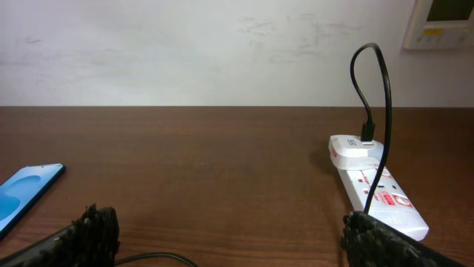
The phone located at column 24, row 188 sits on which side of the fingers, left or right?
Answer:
Left, that's it.
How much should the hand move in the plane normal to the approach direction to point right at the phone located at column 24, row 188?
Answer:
Move the gripper 32 centimeters left and 15 centimeters down.
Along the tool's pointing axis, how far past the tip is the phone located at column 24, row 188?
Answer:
Approximately 22 centimeters.
